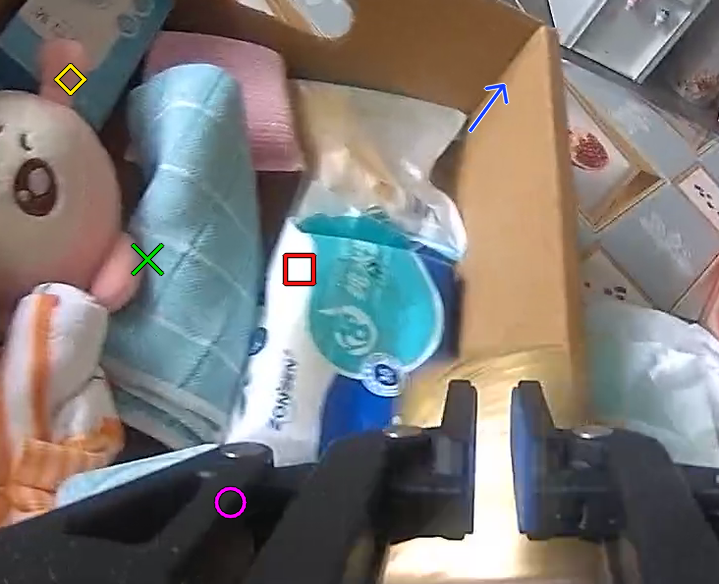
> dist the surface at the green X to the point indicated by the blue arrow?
about 22.9 cm
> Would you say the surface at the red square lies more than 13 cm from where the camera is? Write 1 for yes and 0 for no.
1
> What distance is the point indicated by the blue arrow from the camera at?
about 40.0 cm
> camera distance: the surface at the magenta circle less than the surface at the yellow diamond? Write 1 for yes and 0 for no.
1
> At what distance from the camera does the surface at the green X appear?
about 27.7 cm
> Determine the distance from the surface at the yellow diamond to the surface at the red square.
about 13.0 cm
